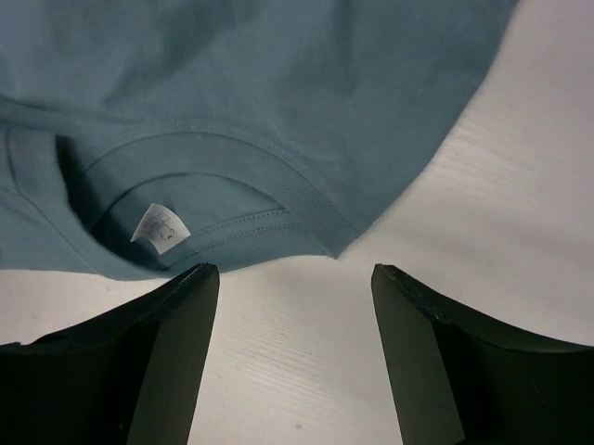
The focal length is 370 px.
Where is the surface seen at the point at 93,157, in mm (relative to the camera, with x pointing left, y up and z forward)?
(109, 35, 197)

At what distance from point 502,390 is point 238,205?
16.4 centimetres

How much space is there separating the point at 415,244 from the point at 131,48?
178 millimetres

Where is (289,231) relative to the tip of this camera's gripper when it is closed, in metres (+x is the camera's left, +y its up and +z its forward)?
(0.003, 0.015, 0.058)

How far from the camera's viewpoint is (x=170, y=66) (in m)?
0.180

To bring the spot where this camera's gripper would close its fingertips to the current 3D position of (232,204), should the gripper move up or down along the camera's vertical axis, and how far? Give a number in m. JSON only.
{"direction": "up", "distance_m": 0.030}

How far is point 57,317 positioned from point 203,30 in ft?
0.664

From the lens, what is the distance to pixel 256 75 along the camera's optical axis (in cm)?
18.2

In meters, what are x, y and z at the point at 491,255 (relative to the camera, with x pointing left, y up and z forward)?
(-0.110, -0.019, 0.203)

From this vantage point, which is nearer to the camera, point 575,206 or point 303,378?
point 575,206

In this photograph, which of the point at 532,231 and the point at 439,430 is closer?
the point at 439,430

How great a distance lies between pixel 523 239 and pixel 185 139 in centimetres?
19.1

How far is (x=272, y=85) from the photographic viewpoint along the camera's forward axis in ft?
0.599

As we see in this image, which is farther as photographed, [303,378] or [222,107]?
[303,378]

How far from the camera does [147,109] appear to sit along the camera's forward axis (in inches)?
7.41

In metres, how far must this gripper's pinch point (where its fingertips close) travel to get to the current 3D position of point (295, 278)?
0.068

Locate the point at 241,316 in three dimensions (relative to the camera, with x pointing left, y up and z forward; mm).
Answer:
(32, -59, 227)

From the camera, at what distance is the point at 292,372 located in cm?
23.8

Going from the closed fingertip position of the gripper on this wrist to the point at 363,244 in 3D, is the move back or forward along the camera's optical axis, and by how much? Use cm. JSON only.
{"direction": "forward", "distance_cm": 5.7}

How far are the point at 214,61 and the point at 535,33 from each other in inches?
5.97

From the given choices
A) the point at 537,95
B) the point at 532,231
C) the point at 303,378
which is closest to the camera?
the point at 537,95

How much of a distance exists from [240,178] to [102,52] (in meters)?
0.092

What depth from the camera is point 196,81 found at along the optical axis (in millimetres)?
184

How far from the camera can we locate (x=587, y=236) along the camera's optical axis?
19.5 centimetres

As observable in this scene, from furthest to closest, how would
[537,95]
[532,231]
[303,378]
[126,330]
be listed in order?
[303,378] → [532,231] → [537,95] → [126,330]

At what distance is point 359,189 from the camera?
7.72 inches

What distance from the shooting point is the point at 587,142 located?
0.592 feet
